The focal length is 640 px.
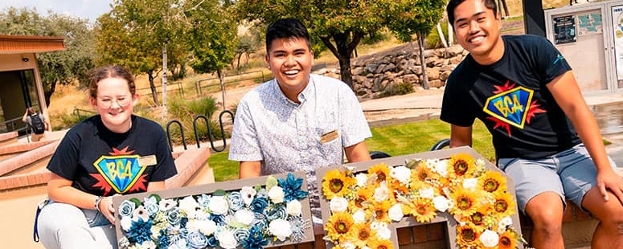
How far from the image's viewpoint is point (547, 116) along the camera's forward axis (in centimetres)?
322

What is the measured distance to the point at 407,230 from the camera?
302cm

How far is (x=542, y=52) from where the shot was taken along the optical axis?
315 centimetres

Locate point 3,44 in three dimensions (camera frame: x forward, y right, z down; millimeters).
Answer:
(20153, -9453, -2455)

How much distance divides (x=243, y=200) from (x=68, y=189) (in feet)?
3.04

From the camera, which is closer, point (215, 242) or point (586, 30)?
point (215, 242)

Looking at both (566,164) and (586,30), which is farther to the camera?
(586,30)

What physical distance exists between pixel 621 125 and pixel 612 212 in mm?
9129

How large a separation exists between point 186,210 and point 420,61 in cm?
2616

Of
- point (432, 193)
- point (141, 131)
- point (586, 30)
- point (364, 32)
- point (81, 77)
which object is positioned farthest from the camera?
point (81, 77)

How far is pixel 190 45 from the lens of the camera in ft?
75.2

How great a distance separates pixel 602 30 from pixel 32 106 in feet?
76.5

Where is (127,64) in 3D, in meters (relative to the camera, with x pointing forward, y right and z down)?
(34.32, -9.70, -3.16)

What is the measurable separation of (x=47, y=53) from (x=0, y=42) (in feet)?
64.2

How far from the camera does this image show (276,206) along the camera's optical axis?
294 centimetres

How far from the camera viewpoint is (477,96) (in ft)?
10.7

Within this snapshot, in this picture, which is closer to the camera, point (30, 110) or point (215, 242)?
point (215, 242)

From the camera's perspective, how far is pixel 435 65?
28010 mm

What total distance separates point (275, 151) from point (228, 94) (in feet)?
108

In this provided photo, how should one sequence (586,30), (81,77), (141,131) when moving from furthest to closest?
(81,77), (586,30), (141,131)

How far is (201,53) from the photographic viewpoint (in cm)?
2735

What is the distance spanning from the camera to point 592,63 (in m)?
6.28

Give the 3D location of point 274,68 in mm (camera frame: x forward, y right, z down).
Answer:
(3330, -190, -288)
